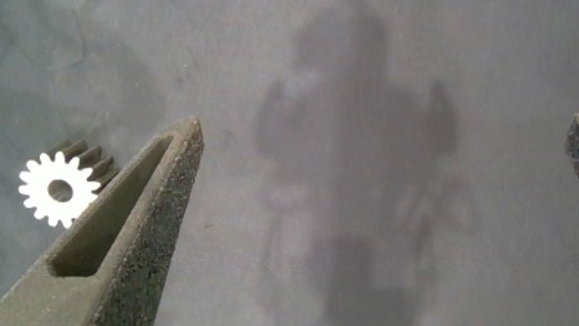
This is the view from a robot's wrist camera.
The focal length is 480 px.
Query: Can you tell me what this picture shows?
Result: A white-faced gear sits on a plain grey surface beside a pointed gripper finger, with a large soft shadow cast across the middle.
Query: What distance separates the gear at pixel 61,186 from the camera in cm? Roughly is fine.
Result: 32
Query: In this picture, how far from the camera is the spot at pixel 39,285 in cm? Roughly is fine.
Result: 8
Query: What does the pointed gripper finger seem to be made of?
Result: Rough, grainy plastic, perhaps 3D printed
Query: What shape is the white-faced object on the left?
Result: It is round with teeth around its edge and a round hole in the middle.
